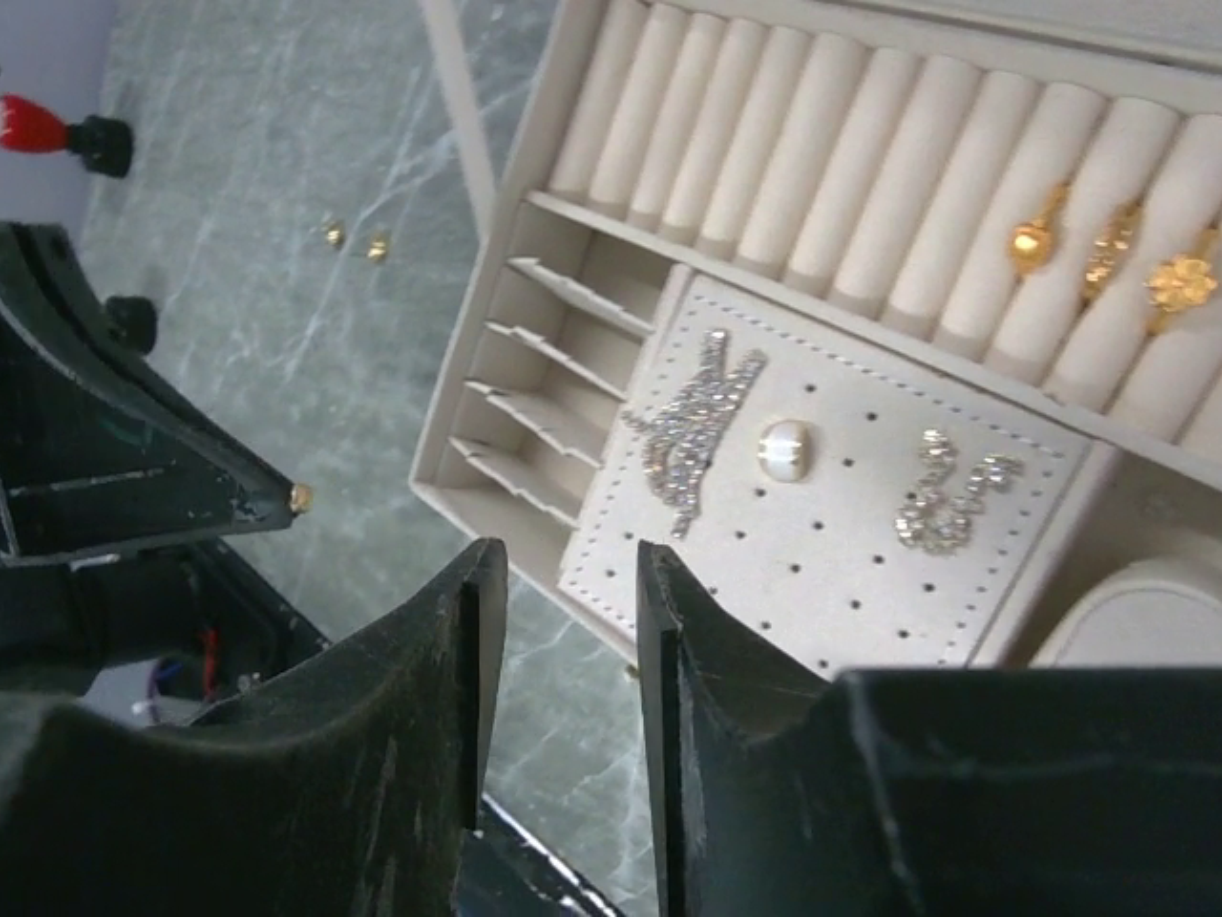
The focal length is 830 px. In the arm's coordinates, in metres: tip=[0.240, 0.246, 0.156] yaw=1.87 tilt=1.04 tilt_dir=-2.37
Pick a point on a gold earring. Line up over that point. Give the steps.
Gold earring: pixel (1180, 281)
Going straight down, the gripper lands at: (755, 531)
Offset right in the picture ≈ 0.087 m
Offset up in the picture ≈ 0.052 m
Picture right, in the arm's axes = (cos(yaw), sin(yaw)) = (cos(1.87), sin(1.87)) = (-0.295, 0.956)
Picture up, in the arm's axes = (-sin(yaw), cos(yaw)) = (-0.956, -0.295)
Move = offset right * picture right + offset up * picture up = 0.087 * (-0.295, 0.956) + 0.052 * (-0.956, -0.295) = (-0.075, 0.068) m
Goal = tip + move = (0.240, 0.246) + (-0.075, 0.068) = (0.165, 0.314) m
Distance to move = sqrt((-0.075)^2 + 0.068^2) = 0.101 m
Lined up before moving (within 0.02 m)? 0.101 >= 0.02, so no
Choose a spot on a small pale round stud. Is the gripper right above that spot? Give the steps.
Small pale round stud: pixel (787, 438)
Going straight down, the gripper lands at: (755, 531)
Offset right in the picture ≈ 0.009 m
Offset up in the picture ≈ 0.023 m
Picture right, in the arm's axes = (cos(yaw), sin(yaw)) = (cos(1.87), sin(1.87)) = (-0.295, 0.956)
Picture up, in the arm's axes = (-sin(yaw), cos(yaw)) = (-0.956, -0.295)
Move = offset right * picture right + offset up * picture up = 0.009 * (-0.295, 0.956) + 0.023 * (-0.956, -0.295) = (-0.025, 0.002) m
Goal = tip + move = (0.240, 0.246) + (-0.025, 0.002) = (0.215, 0.248) m
Distance to move = sqrt((-0.025)^2 + 0.002^2) = 0.025 m
Lined up (within 0.02 m)? 0.025 >= 0.02, so no
